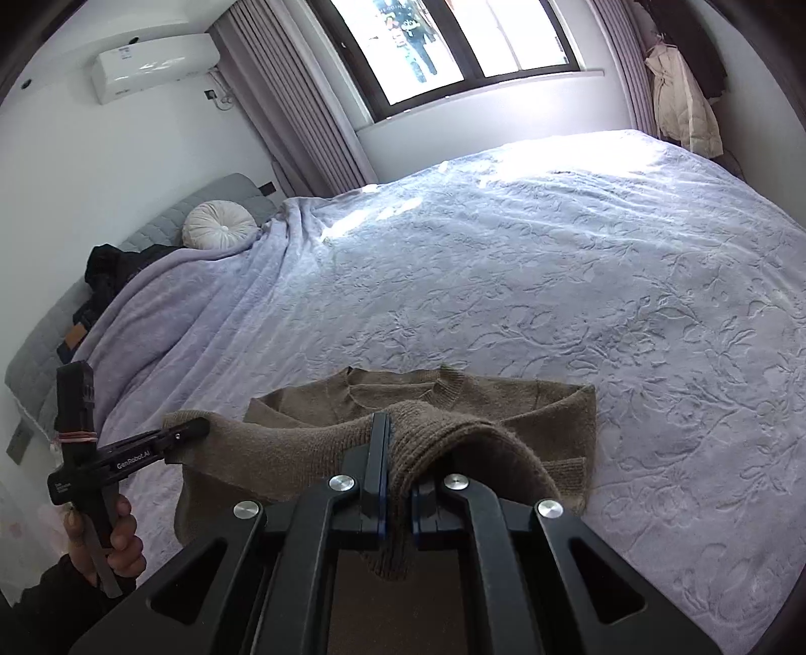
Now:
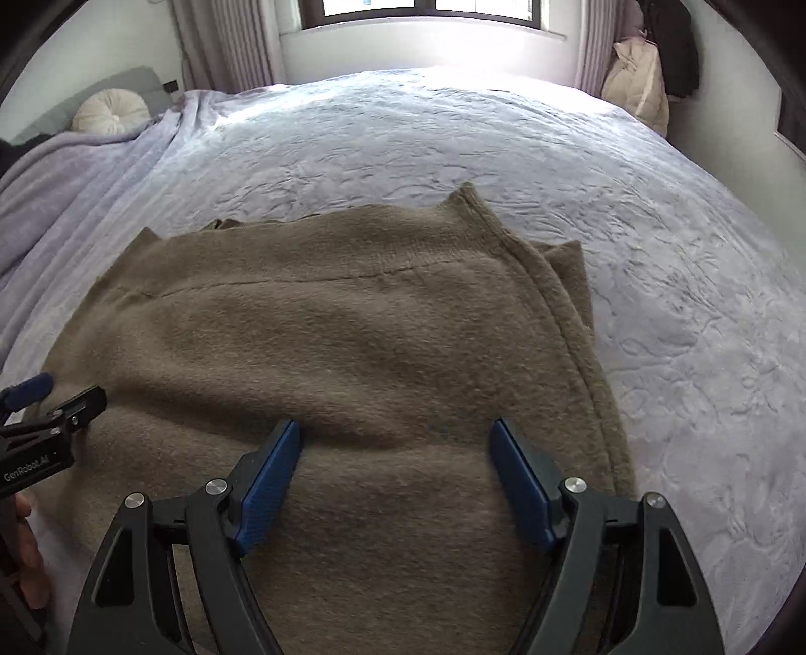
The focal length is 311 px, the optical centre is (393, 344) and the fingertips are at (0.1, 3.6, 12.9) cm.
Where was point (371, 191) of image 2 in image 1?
[458, 343]
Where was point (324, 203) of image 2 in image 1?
[425, 356]
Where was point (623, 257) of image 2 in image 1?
[644, 378]
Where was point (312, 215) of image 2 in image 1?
[416, 371]
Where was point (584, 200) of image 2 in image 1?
[620, 324]
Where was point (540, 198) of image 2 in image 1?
[583, 332]
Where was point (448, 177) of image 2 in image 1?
[514, 321]
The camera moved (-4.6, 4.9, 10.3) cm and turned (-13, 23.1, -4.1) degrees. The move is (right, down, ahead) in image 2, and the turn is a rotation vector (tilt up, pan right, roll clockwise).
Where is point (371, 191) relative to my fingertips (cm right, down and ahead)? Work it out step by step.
Same point in image 1: (458, 343)
Lens distortion: too large to triangulate
Depth by eye ~ 24.2 cm
Right of the camera ~ -1.9 cm
Down from the camera ~ -13.0 cm
Offset = (right, down, depth) - fingertips = (-1.9, -13.0, 24.2) - (0.1, 3.6, 12.9) = (-2.0, -16.6, 11.3) cm
Is that point where the fingertips would close? no
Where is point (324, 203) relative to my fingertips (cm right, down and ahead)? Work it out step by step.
Same point in image 1: (425, 356)
Lens distortion: too large to triangulate
Depth by eye ~ 23.8 cm
Right of the camera ~ -5.9 cm
Down from the camera ~ -11.8 cm
Offset = (right, down, depth) - fingertips = (-5.9, -11.8, 23.8) - (0.1, 3.6, 12.9) = (-6.0, -15.4, 10.9) cm
Is that point where the fingertips would close? no
